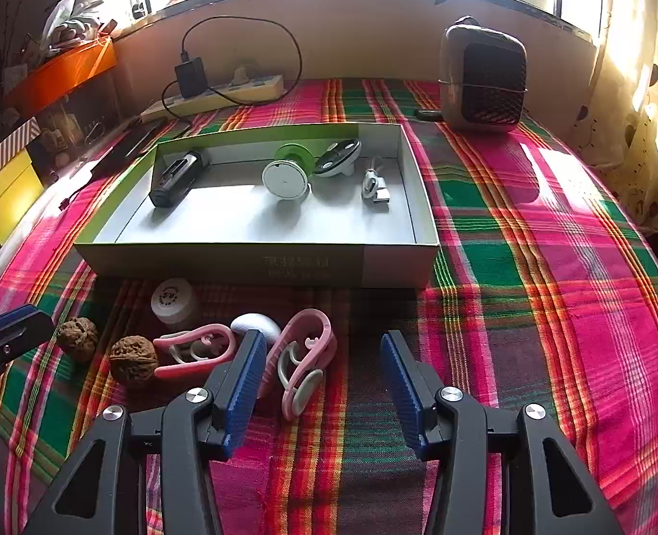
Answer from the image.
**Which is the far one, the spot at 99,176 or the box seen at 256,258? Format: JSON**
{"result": "spot at 99,176"}

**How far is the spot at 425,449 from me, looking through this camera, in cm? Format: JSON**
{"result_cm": 6.4}

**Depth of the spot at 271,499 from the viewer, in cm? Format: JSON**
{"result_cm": 9.6}

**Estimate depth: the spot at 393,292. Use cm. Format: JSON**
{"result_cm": 16.2}

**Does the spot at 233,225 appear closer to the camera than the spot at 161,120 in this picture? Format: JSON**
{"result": true}

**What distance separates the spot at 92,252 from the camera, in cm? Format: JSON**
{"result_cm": 15.8}

